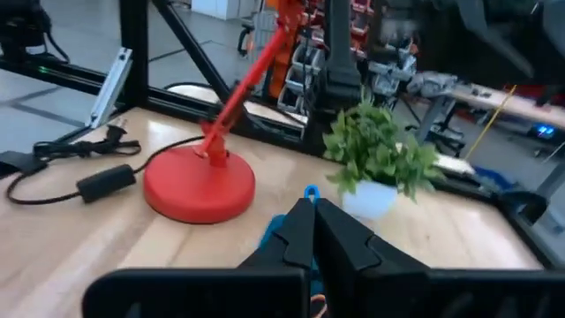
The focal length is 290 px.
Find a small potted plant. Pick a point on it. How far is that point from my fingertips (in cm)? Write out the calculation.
Where the fingertips would meet: pixel (312, 210), depth ≈ 10.9 cm
Small potted plant: pixel (389, 168), depth ≈ 33.8 cm
Ahead = object depth − fingertip depth = 33.8 − 10.9 = 22.9 cm
Right of the fingertips ≈ 11.4 cm
Down from the fingertips ≈ -1.1 cm
Distance = √(ahead² + right² + down²) = √(22.9² + 11.4² + (-1.1)²) = 25.6 cm
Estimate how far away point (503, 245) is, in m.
0.447
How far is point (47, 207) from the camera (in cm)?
31.4
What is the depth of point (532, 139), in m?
3.913
